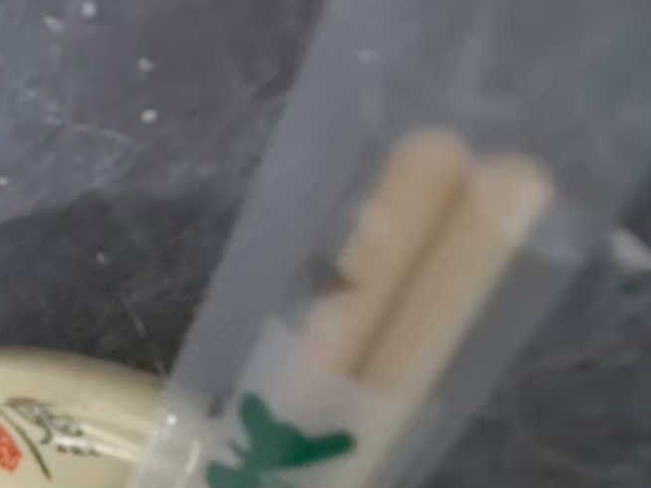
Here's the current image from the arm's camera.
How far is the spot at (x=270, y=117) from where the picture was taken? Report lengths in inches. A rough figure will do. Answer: 3
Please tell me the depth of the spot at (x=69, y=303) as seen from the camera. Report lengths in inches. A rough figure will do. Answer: 3
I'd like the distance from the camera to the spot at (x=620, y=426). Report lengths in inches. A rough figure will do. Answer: 3
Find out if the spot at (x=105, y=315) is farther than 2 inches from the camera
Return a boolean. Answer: True
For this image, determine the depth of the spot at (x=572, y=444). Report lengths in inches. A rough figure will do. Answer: 3
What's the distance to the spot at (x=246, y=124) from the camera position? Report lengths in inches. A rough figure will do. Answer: 3
